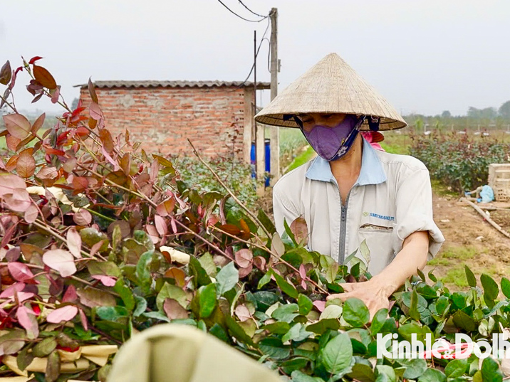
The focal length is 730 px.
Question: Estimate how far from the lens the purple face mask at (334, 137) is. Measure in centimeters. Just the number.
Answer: 218.1

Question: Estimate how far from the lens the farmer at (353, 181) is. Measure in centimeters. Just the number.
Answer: 229.1

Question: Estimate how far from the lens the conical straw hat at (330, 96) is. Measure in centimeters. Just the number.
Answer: 210.0

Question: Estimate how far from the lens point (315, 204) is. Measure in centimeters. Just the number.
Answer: 232.1

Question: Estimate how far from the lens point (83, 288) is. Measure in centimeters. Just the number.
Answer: 129.6

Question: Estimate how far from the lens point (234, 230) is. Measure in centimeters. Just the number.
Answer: 152.6

